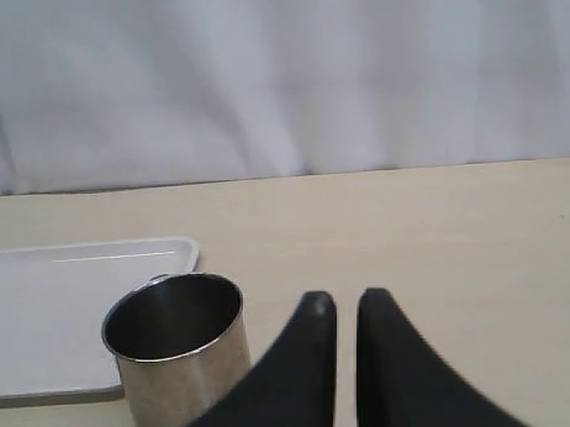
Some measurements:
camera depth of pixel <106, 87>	694 millimetres
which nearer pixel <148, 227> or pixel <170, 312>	pixel <170, 312>
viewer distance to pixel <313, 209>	642 millimetres
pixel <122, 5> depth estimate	647 millimetres
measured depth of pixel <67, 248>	608 millimetres
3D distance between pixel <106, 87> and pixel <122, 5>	94 millimetres
